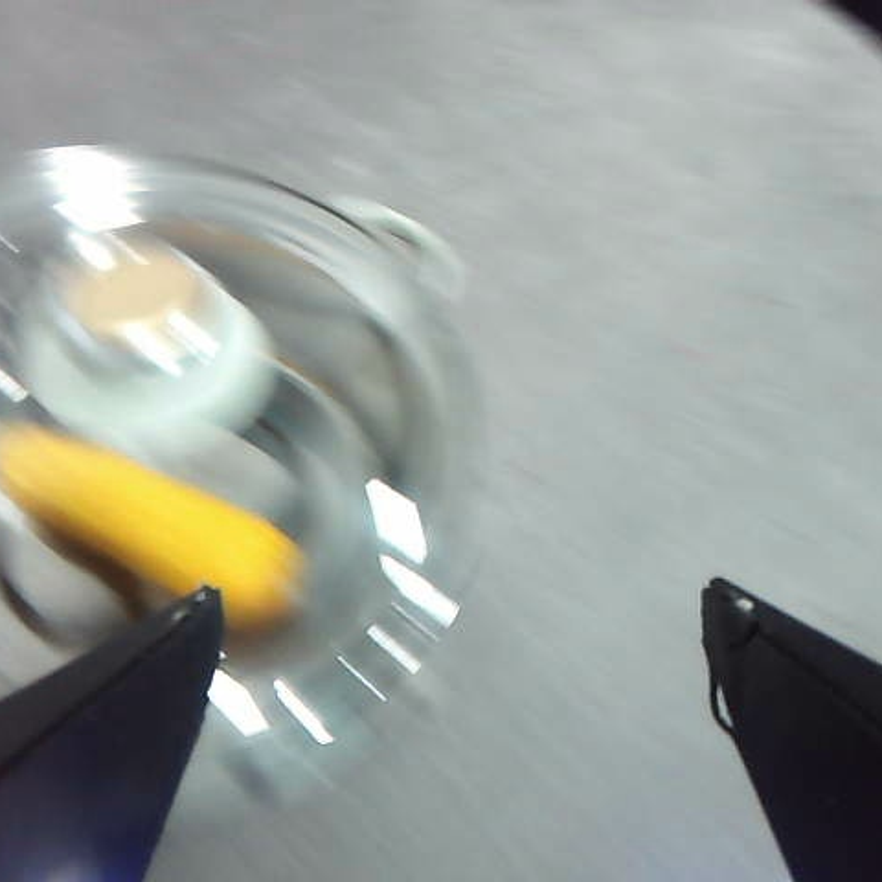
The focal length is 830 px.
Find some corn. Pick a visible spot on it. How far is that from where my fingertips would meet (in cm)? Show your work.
Where the fingertips would meet: pixel (463, 610), depth ≈ 13.3 cm
Corn: pixel (147, 526), depth ≈ 32.2 cm
Ahead = object depth - fingertip depth = 32.2 - 13.3 = 18.9 cm
Right of the fingertips ≈ -12.1 cm
Down from the fingertips ≈ 0.6 cm
Distance = √(ahead² + right² + down²) = √(18.9² + (-12.1)² + 0.6²) = 22.4 cm
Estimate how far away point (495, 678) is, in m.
0.414
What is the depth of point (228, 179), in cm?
36.2
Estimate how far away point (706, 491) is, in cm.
50.1
